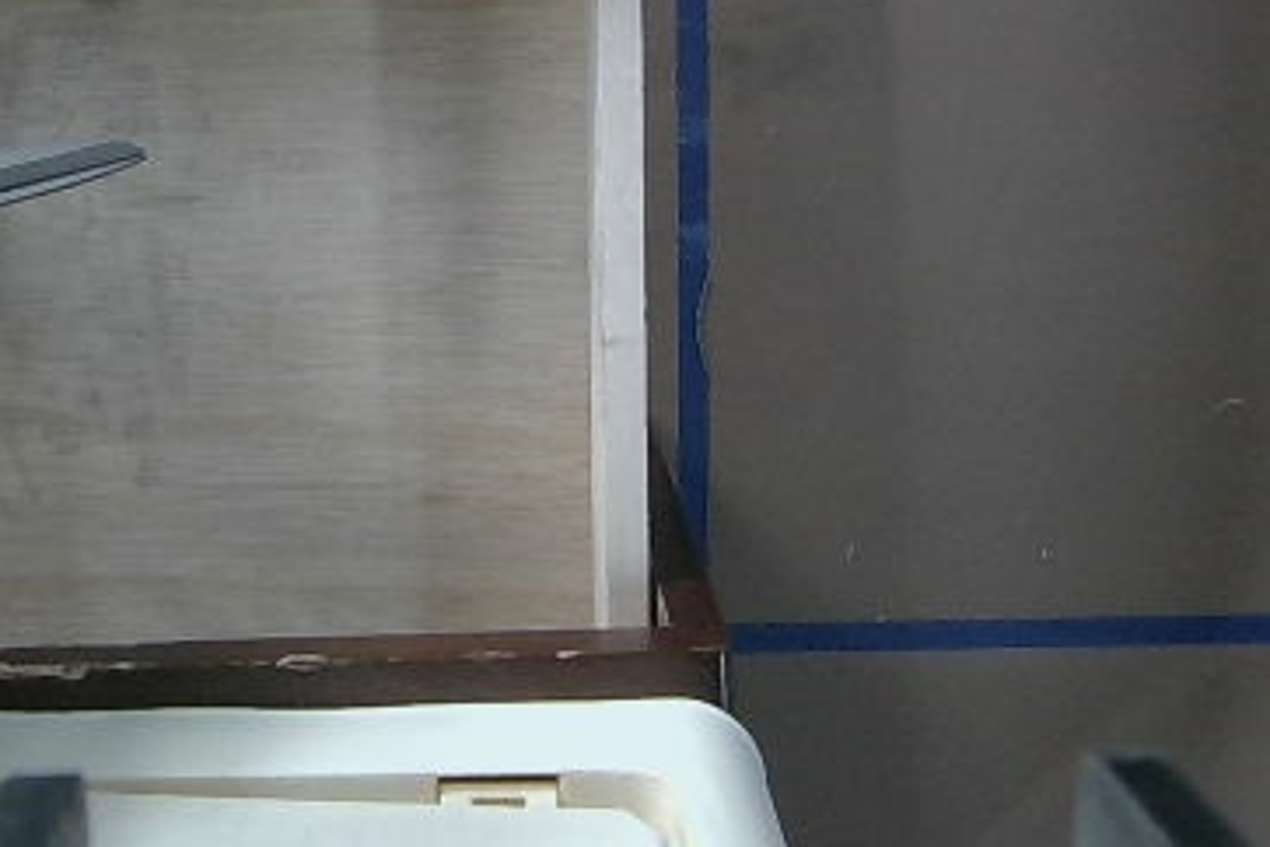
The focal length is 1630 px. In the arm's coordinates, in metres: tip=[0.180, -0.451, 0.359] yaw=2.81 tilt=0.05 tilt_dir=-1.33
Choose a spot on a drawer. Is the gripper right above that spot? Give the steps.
Drawer: pixel (614, 239)
Where the gripper would land: (533, 379)
Error right in the image ≈ 0.018 m
Error up in the image ≈ 0.038 m
Image right, in the arm's axes = (cos(yaw), sin(yaw)) = (cos(2.81), sin(2.81)) = (-0.946, 0.326)
Image up, in the arm's axes = (-sin(yaw), cos(yaw)) = (-0.326, -0.946)
Move = error right · image right + error up · image up = 0.018 · (-0.946, 0.326) + 0.038 · (-0.326, -0.946) = (-0.029, -0.030) m
New position = tip + move = (0.180, -0.451) + (-0.029, -0.030) = (0.151, -0.481) m
Length of the move = √((-0.029)² + (-0.030)²) = 0.042 m
Lined up (within 0.02 m)? 0.042 ≥ 0.02, so no
